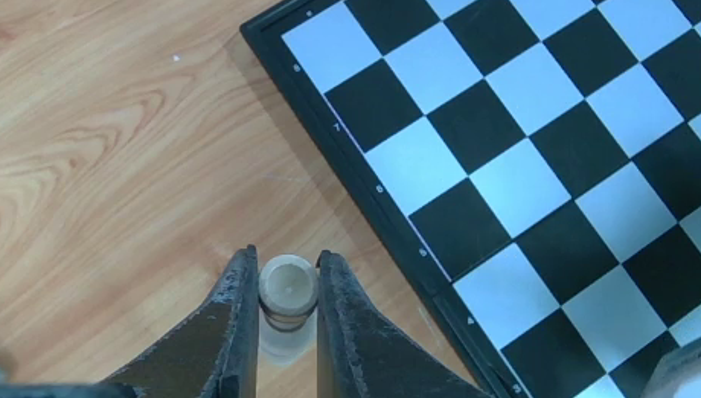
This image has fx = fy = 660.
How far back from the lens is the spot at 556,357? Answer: Somewhere near 30.6 cm.
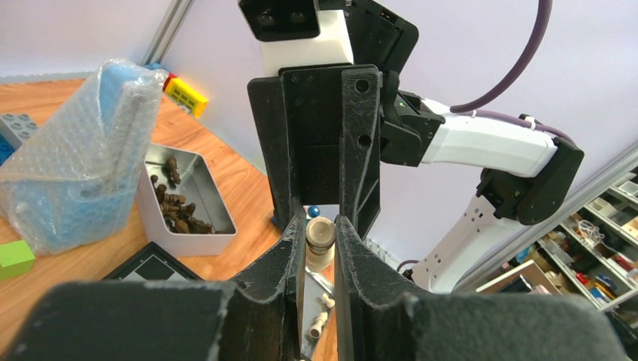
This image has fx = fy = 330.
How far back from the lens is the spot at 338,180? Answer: Somewhere near 22.8 cm.
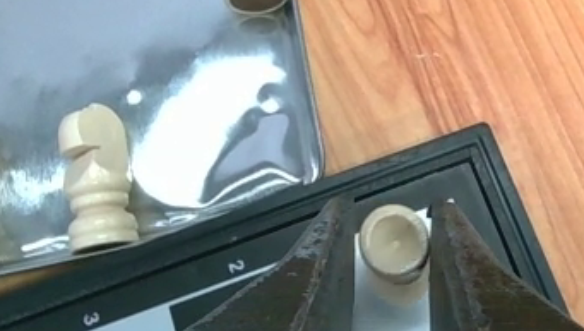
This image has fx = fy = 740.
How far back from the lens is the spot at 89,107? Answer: Somewhere near 20.5 cm.
